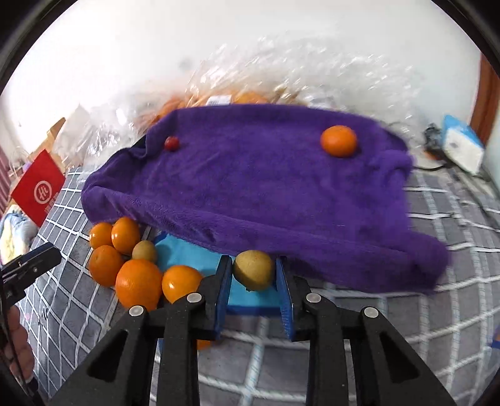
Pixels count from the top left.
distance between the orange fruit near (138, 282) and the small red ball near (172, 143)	20.0 centimetres
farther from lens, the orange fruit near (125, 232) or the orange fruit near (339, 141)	the orange fruit near (339, 141)
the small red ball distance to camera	24.1 centimetres
